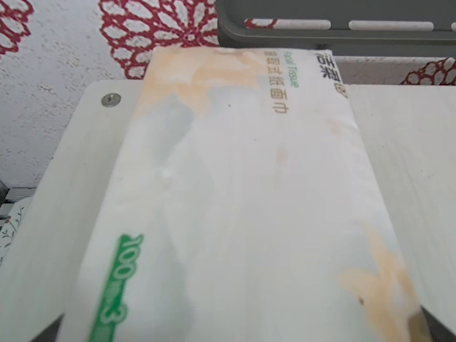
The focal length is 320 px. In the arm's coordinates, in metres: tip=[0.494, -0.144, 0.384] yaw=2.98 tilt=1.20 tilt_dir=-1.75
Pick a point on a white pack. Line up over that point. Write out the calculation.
White pack: pixel (239, 177)
Spot straight below the gripper: (253, 318)
Gap right in the image ≈ -0.006 m
Gap up in the image ≈ 0.028 m
Image right, in the arm's axes = (cos(yaw), sin(yaw)) = (cos(2.98), sin(2.98)) = (-0.987, 0.161)
Image up, in the arm's axes = (-sin(yaw), cos(yaw)) = (-0.161, -0.987)
Move = gap right × image right + gap up × image up = -0.006 × (-0.987, 0.161) + 0.028 × (-0.161, -0.987) = (0.001, -0.029) m
Target = tip + move = (0.494, -0.144) + (0.001, -0.029) = (0.495, -0.173) m
Distance to move = √(0.001² + (-0.029)²) = 0.029 m
Lined up before moving (within 0.02 m)? 0.029 ≥ 0.02, so no
